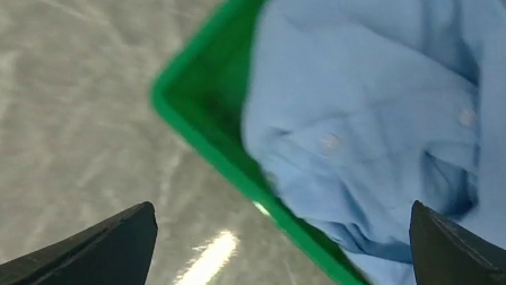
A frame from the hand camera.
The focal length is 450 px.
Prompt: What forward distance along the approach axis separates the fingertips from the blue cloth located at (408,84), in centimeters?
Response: ~11.9 centimeters

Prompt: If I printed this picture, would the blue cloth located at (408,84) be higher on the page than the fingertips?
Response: yes

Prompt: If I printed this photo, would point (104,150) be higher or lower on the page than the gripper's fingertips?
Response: higher

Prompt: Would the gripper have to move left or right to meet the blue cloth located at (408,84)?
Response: right

